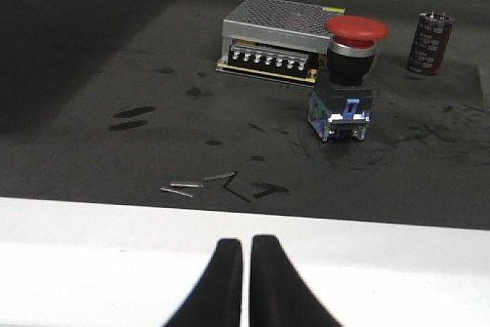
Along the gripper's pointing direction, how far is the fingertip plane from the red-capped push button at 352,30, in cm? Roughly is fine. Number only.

20

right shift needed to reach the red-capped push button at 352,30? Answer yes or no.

Yes.

